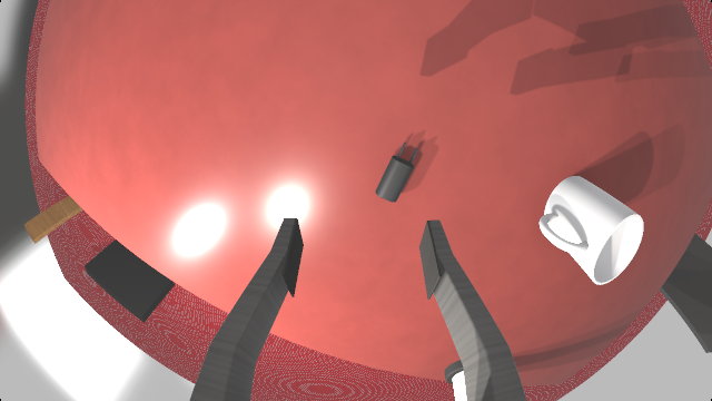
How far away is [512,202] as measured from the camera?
0.251 metres

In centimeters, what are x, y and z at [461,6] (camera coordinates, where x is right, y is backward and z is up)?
(9.8, -17.4, 18.2)

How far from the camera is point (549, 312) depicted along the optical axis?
0.325 m

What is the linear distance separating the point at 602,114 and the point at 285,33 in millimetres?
371

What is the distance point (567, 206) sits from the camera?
0.683ft

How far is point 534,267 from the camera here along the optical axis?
0.939 feet

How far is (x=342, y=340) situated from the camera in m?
0.374

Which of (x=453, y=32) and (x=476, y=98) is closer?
(x=453, y=32)

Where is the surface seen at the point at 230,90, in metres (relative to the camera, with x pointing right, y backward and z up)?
(-0.131, -0.226, 0.115)

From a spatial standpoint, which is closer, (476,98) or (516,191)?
(476,98)

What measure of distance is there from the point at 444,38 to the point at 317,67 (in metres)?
0.122

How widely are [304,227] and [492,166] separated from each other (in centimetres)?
21.8

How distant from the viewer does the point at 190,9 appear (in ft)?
0.607

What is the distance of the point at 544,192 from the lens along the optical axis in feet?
0.791

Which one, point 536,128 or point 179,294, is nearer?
point 536,128

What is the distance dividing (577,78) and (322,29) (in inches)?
11.00

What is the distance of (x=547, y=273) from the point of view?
289 mm
